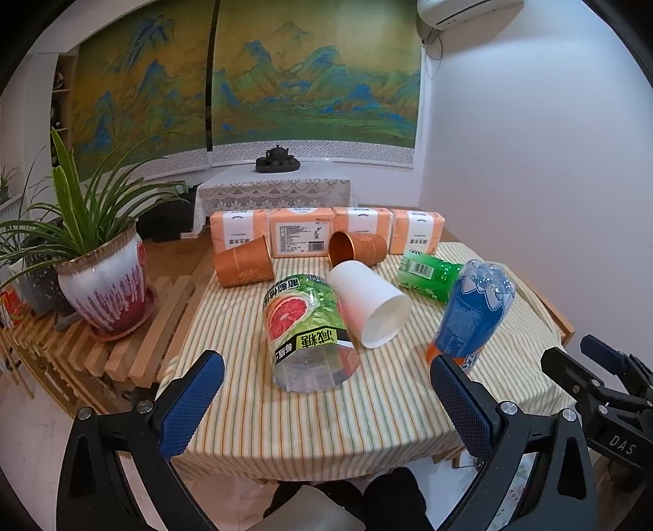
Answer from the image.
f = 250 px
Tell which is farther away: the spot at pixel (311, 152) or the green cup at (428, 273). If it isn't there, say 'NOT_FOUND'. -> The spot at pixel (311, 152)
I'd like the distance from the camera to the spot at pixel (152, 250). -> 1.1 meters
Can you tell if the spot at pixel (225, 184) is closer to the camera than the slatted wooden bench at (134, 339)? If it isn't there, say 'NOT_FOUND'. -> No
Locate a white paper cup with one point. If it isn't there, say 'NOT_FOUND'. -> (367, 302)
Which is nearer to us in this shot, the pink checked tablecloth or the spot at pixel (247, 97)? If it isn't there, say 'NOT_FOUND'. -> NOT_FOUND
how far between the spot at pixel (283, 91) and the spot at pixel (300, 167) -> 0.6 meters
